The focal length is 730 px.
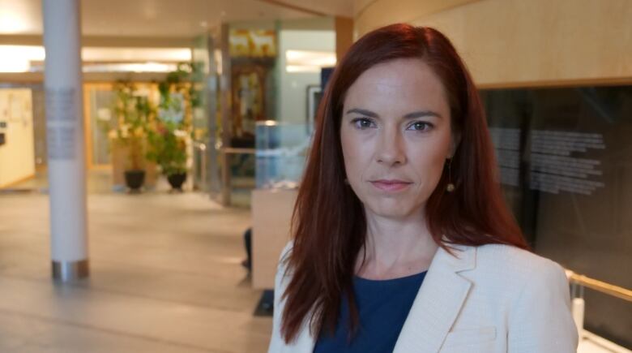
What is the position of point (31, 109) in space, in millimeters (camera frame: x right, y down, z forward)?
(-7546, -1760, 19422)

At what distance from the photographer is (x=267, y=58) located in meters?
14.8

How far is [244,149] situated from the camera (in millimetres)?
15320

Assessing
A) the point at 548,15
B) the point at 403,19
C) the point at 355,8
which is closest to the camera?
the point at 548,15

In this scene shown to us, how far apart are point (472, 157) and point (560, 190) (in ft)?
9.19

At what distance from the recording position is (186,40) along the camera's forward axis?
1806 centimetres

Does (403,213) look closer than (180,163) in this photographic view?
Yes

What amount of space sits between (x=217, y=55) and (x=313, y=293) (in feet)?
46.8

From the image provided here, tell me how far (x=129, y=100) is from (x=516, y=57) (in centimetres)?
1560

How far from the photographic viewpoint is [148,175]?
18.9m

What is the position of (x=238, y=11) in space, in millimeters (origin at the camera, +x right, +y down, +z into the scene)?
(-1454, -3091, 13773)

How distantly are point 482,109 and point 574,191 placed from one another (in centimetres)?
268

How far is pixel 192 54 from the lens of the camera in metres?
18.1

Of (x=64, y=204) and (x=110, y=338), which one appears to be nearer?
(x=110, y=338)

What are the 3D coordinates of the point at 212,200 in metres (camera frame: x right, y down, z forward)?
(-2.31, 0.54, 16.41)

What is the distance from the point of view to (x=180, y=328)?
7047 mm

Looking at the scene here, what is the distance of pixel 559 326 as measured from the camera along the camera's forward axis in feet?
4.80

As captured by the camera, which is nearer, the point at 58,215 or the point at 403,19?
the point at 403,19

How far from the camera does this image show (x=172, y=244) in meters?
11.3

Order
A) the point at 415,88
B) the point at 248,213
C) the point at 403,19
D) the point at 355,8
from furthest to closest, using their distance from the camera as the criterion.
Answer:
the point at 248,213 > the point at 355,8 > the point at 403,19 > the point at 415,88

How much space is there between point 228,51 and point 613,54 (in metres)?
12.6

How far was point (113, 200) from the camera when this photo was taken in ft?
54.9

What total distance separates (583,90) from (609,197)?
61cm
